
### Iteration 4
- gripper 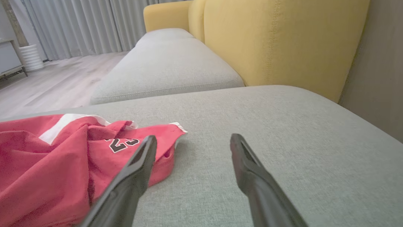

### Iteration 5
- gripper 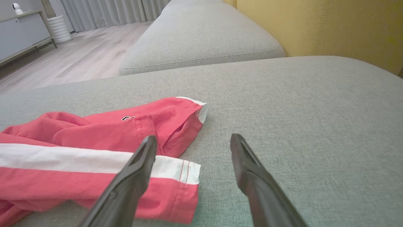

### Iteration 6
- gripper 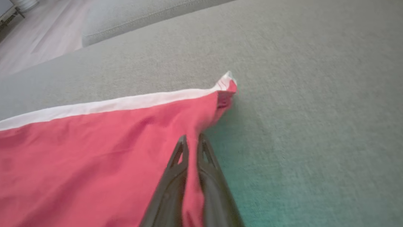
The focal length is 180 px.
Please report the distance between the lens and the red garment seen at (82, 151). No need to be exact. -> ~16 cm
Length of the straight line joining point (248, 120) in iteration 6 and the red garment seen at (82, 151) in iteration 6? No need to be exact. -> ~15 cm
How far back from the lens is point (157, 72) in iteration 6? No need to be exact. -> ~23 cm
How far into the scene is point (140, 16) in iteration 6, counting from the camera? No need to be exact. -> ~48 cm
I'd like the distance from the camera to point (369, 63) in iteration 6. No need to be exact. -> ~18 cm
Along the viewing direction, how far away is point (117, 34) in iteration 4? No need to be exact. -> ~340 cm
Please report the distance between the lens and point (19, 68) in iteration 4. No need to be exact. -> ~230 cm
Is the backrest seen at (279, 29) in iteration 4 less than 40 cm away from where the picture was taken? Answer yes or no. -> No
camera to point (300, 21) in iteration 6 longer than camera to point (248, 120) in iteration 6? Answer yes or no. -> Yes
